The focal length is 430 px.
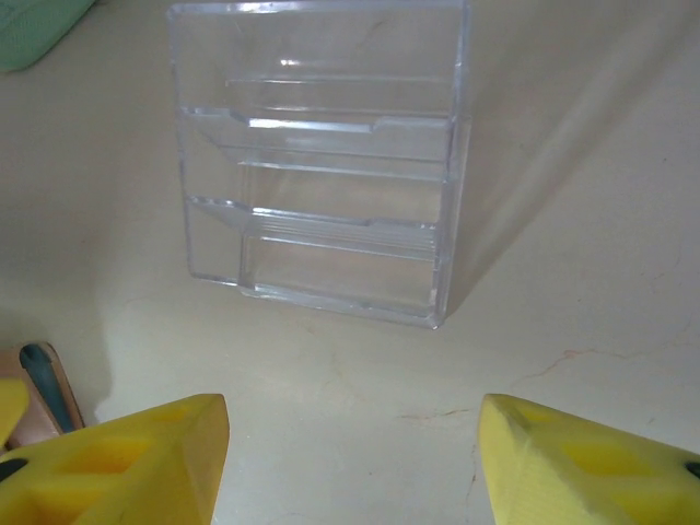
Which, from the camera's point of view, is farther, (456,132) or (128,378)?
(128,378)

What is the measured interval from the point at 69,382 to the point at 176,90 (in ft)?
0.644

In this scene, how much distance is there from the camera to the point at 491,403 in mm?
86

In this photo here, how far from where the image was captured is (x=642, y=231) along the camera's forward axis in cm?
17.0

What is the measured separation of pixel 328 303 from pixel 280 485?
0.360ft

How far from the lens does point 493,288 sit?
19.0 cm

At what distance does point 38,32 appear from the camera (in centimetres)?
22.1

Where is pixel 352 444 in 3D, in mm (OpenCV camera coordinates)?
(2, 94, 221)

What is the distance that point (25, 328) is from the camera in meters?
0.278

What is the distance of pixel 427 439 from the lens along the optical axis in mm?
209

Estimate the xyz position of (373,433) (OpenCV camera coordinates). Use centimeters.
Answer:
(1.3, 8.6, 21.7)

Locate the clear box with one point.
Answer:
(323,176)

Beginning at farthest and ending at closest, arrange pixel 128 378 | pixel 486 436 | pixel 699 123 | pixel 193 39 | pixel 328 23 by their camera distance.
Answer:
pixel 128 378
pixel 193 39
pixel 328 23
pixel 699 123
pixel 486 436

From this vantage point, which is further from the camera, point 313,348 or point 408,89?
point 313,348

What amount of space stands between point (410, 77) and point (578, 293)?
0.118 metres

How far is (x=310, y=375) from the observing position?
0.222 meters

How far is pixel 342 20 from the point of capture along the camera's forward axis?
0.632 ft

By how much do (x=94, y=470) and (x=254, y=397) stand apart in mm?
167
